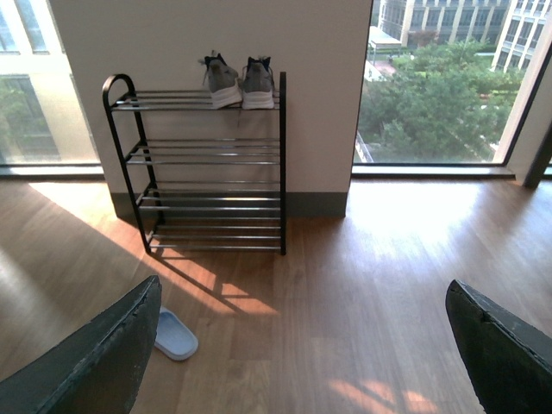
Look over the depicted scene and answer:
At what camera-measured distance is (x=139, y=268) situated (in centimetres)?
111.2

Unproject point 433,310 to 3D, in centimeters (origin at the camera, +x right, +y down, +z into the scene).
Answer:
(45.0, 28.4, 97.8)

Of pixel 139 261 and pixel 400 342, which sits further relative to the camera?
pixel 139 261

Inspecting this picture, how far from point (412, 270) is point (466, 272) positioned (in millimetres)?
175

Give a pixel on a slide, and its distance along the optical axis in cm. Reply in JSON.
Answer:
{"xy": [174, 335], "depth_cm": 90.0}

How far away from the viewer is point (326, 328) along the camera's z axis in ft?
3.05

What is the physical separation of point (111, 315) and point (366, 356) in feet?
2.92

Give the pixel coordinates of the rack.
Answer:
(216, 194)

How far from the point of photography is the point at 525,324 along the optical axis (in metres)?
0.08

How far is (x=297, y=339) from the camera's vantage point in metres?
0.90

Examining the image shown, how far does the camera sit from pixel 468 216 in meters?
1.38

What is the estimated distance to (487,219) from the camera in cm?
136.7

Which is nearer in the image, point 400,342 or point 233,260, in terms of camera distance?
point 400,342

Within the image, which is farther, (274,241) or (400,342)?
(274,241)

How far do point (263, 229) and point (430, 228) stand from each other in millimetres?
635

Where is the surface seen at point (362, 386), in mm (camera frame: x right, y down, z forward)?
(201, 410, 796)

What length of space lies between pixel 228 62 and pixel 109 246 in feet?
2.46

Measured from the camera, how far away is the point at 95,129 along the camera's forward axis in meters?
1.22

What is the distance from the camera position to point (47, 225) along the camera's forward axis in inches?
52.07
